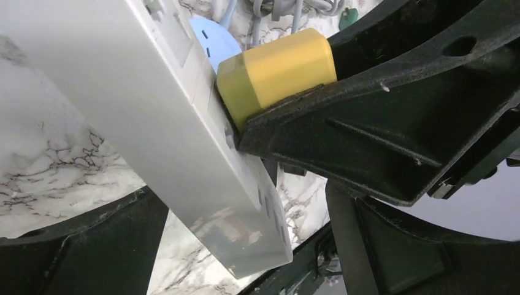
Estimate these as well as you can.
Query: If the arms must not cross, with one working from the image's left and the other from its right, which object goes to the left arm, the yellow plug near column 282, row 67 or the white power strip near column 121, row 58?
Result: The white power strip
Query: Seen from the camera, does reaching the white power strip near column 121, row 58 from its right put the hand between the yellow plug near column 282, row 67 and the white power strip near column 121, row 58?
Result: Yes
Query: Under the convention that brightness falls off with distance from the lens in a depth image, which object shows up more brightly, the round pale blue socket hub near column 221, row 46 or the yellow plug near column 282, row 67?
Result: The yellow plug
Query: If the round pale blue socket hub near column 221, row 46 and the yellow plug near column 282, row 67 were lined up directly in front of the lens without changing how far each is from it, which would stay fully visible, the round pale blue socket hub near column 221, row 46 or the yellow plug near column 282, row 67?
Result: The yellow plug
